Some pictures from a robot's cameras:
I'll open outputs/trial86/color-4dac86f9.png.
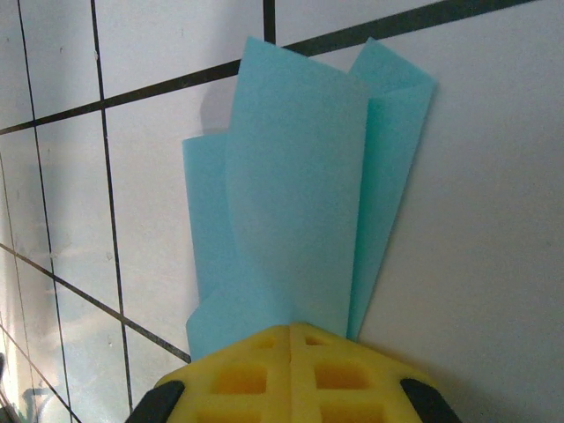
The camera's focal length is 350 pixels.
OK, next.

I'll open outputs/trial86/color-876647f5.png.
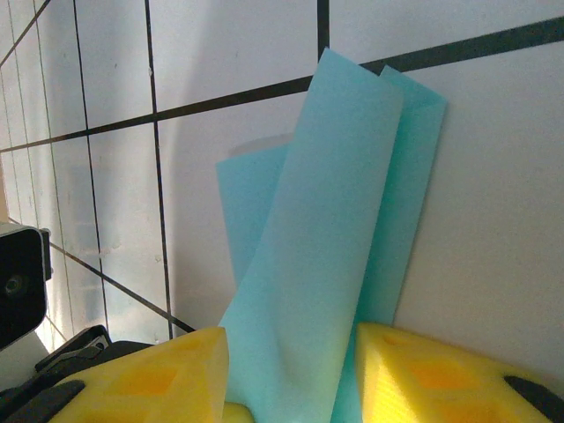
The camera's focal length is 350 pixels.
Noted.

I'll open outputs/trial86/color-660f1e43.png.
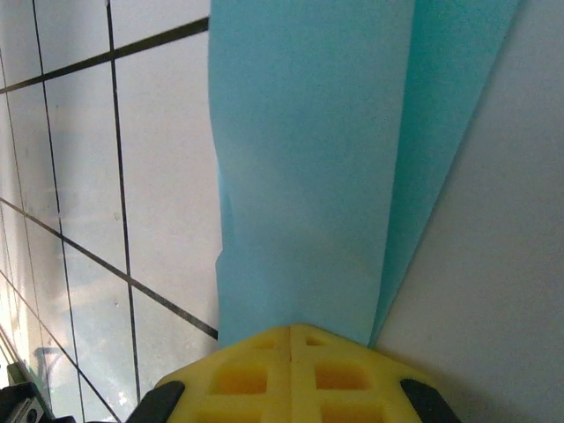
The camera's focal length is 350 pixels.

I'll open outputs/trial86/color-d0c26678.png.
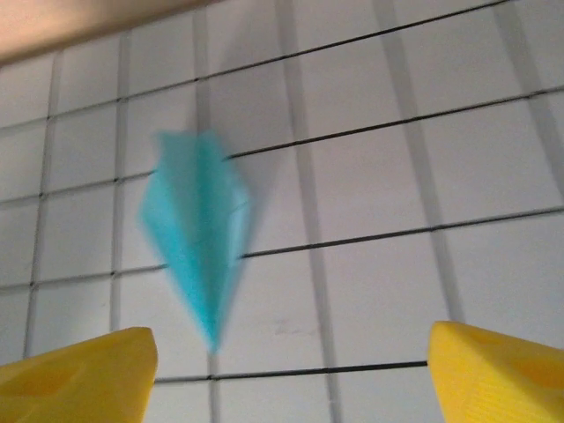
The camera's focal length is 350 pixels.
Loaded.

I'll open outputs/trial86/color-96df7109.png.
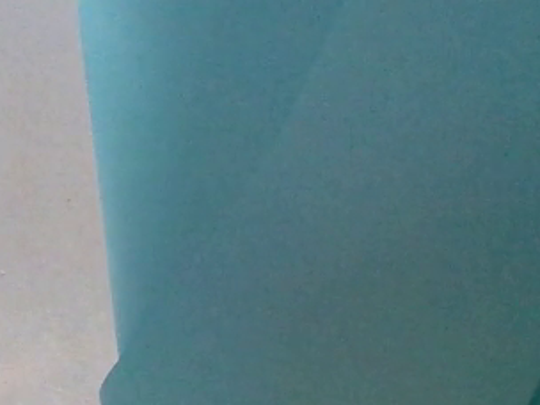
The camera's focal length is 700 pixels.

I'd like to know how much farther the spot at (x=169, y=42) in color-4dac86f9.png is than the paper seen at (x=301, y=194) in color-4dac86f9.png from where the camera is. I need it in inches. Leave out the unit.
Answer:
1.2
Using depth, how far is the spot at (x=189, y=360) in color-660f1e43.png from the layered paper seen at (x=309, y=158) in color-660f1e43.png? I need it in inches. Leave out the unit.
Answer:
3.9
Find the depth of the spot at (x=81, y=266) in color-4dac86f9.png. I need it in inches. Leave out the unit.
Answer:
7.7
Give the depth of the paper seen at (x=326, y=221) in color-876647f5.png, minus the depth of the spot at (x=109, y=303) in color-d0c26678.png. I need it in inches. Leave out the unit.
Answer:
-9.7
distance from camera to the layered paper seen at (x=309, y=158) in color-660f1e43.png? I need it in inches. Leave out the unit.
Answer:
3.3
